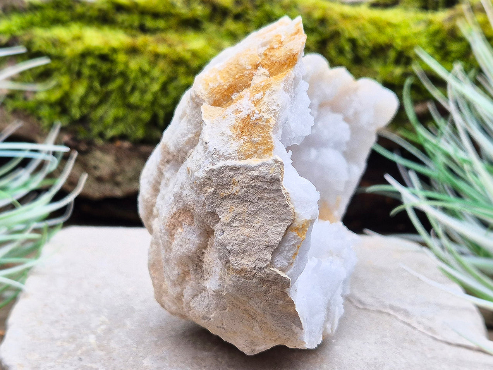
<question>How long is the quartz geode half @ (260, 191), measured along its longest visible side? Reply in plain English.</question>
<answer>Approximately 0.098 metres.</answer>
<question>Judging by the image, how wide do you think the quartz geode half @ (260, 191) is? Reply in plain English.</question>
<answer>Maybe 0.061 metres.</answer>
